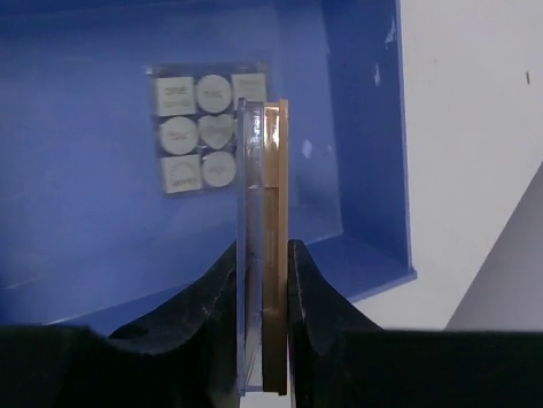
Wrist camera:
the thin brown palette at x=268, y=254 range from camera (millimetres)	107
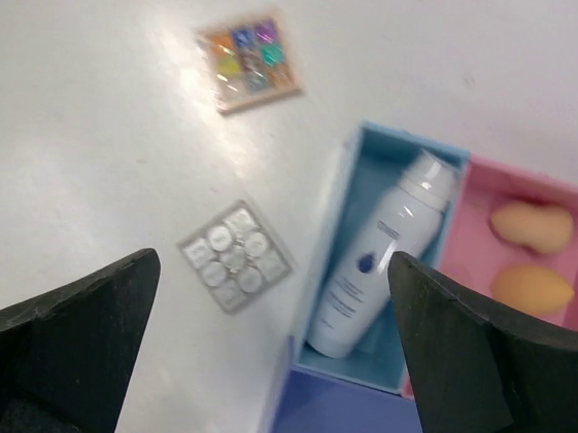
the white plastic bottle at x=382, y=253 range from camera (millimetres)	264
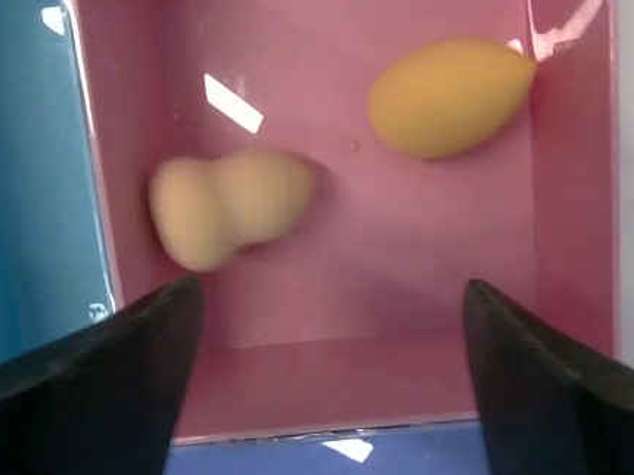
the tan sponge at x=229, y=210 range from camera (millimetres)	201
